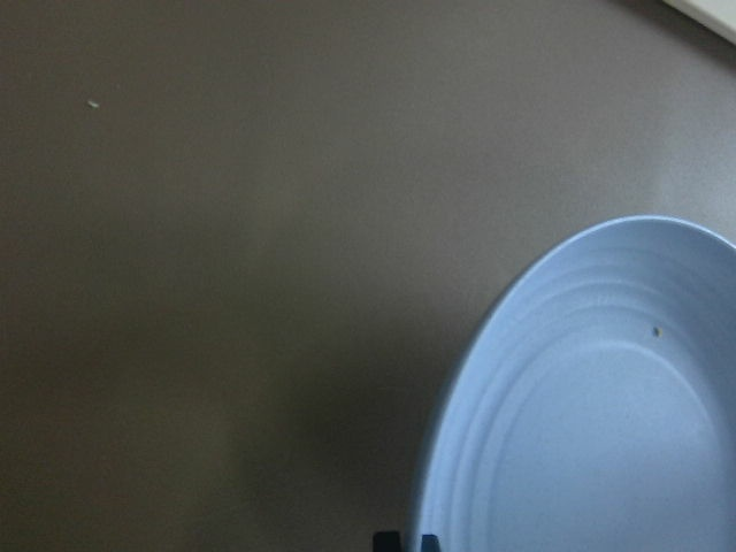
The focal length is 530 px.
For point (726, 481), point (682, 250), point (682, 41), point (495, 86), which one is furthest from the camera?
point (682, 41)

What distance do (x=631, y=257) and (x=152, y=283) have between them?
18.0cm

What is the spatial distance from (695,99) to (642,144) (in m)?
0.05

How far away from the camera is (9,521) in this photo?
0.18 meters

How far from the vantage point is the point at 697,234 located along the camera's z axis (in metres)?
0.20

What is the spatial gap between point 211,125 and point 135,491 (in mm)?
144

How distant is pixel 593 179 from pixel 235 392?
0.21 metres

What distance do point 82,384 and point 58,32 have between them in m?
0.13

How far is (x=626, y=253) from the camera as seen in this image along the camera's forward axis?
0.19 metres

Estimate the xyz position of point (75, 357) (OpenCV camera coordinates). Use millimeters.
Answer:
(-107, 28, 194)

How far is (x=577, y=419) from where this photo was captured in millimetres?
198

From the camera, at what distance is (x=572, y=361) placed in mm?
198

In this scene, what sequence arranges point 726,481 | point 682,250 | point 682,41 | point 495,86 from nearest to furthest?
point 682,250, point 726,481, point 495,86, point 682,41

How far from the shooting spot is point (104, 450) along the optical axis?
0.643ft

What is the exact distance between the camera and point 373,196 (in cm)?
23.8

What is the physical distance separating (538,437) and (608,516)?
0.147ft

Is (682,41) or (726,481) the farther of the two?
(682,41)

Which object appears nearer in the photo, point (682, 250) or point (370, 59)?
point (682, 250)

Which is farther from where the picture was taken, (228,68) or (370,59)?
(370,59)

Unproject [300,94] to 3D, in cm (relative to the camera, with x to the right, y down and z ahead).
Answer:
(-2.9, -7.9, 22.8)

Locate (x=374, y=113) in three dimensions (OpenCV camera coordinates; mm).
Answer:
(3, -74, 240)

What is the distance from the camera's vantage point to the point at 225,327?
213 mm

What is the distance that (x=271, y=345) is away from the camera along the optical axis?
0.718 ft
